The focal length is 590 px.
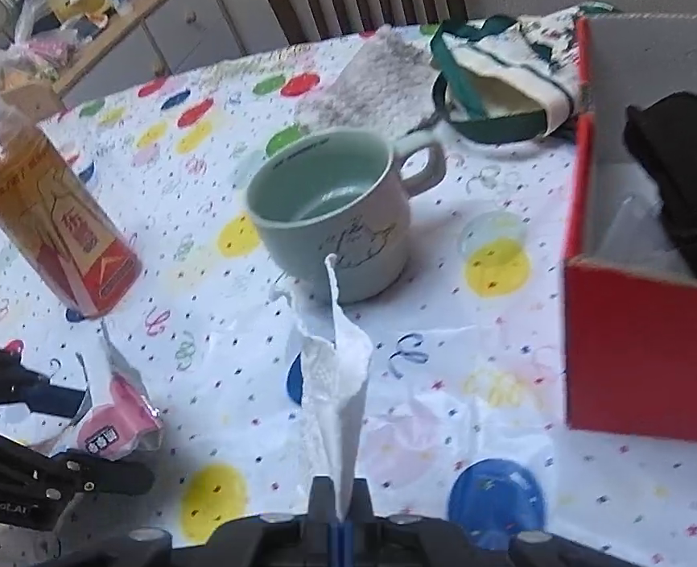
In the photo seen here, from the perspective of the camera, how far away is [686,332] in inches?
7.05

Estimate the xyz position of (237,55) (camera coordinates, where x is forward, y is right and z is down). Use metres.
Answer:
(1.359, -0.262, -0.552)

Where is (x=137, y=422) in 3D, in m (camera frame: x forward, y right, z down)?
(0.254, -0.096, 0.061)

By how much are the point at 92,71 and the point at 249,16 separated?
0.531m

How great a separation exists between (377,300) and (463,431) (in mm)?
104

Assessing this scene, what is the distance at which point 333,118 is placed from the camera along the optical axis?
0.467m

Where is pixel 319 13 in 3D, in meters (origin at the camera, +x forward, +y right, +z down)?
(1.263, -0.064, -0.614)

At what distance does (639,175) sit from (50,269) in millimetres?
409

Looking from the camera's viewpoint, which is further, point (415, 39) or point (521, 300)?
point (415, 39)

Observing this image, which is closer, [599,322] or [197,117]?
[599,322]

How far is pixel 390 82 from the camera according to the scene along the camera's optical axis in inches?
18.55

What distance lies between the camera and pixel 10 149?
346mm

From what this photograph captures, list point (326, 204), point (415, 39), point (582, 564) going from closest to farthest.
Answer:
point (582, 564)
point (326, 204)
point (415, 39)

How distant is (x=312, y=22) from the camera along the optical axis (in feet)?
4.249

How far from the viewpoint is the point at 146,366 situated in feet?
1.229

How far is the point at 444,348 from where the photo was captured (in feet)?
1.014

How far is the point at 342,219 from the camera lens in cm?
29.9

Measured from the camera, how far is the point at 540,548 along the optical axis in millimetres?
83

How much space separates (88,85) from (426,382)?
868 millimetres

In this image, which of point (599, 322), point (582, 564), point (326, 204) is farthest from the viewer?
point (326, 204)

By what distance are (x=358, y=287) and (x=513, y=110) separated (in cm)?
18.4

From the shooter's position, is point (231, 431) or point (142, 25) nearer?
point (231, 431)

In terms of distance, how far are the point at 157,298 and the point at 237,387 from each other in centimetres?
12.3
